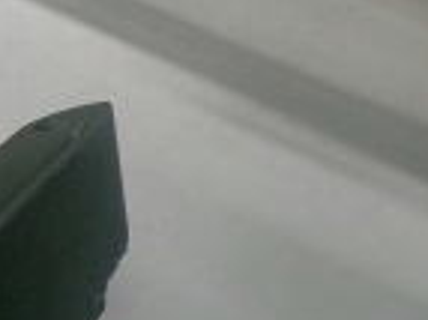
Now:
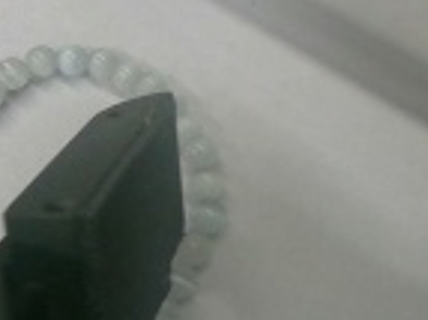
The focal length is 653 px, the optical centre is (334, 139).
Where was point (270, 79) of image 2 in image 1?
out of view
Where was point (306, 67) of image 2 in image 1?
out of view
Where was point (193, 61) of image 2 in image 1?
out of view
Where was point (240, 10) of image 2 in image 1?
out of view
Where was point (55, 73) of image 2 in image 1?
out of view
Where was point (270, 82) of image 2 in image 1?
out of view
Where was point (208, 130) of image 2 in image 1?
out of view
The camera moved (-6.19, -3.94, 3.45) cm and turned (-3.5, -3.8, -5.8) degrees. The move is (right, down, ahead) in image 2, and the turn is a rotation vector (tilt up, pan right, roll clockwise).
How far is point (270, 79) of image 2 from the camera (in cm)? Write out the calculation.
Match in image 1: out of view, so can't triangulate
Depth by eye ≈ 12.2 cm
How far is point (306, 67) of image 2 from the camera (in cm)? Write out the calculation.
Match in image 1: out of view, so can't triangulate
Depth by eye ≈ 12.2 cm
